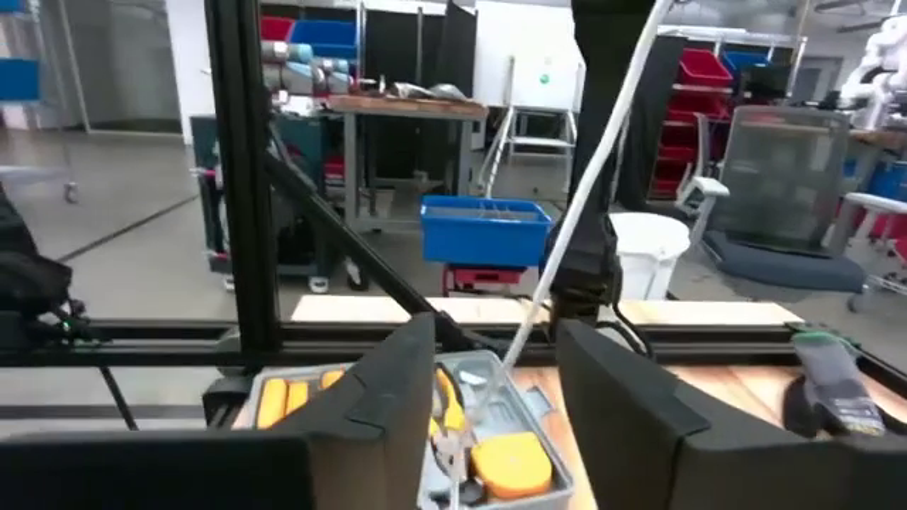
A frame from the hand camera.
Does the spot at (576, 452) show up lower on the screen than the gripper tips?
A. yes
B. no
A

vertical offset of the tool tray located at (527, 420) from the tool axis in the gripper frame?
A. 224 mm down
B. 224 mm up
A

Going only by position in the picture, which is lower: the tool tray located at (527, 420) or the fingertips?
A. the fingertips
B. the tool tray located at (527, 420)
B

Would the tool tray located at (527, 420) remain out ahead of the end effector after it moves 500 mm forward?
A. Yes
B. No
B

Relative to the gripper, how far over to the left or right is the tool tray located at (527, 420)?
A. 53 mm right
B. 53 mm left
A

